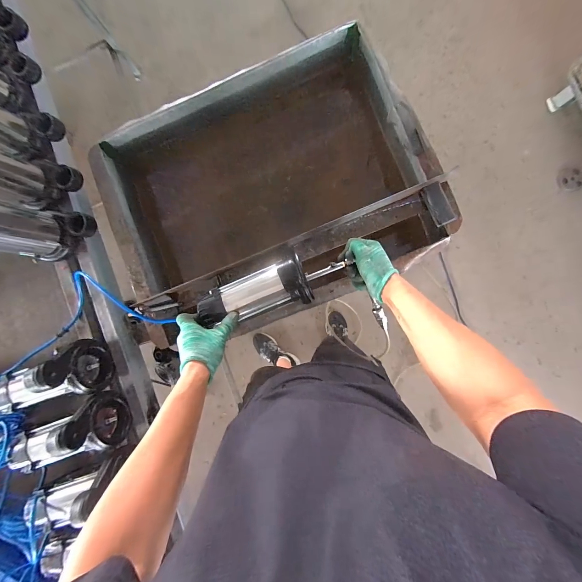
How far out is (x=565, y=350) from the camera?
1.307 meters

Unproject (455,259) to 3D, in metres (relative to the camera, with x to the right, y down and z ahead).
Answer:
(0.869, -0.166, 1.360)

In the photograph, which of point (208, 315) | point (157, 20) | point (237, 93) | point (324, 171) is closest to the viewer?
point (208, 315)

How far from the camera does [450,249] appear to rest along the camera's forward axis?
4.449ft

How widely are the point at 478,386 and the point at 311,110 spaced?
29.43 inches

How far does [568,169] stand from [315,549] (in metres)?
2.002

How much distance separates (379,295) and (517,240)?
133.9cm

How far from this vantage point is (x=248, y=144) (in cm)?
73.2

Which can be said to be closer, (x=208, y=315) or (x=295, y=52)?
(x=208, y=315)

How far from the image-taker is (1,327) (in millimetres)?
701

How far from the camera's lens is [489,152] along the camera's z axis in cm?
137.5

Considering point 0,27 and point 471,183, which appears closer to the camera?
point 0,27

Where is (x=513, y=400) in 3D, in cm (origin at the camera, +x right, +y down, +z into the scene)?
(26.0, 12.8, 30.2)

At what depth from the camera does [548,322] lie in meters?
1.323

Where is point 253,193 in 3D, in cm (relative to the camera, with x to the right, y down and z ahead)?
(-11.6, -29.9, 78.7)

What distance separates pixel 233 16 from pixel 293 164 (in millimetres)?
1673

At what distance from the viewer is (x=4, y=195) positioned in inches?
22.87

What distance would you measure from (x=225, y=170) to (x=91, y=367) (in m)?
0.619

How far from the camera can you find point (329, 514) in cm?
20.0

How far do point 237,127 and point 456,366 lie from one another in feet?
2.476

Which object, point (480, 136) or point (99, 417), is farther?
point (480, 136)

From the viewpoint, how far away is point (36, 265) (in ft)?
2.146

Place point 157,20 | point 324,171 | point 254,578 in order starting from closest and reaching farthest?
1. point 254,578
2. point 324,171
3. point 157,20
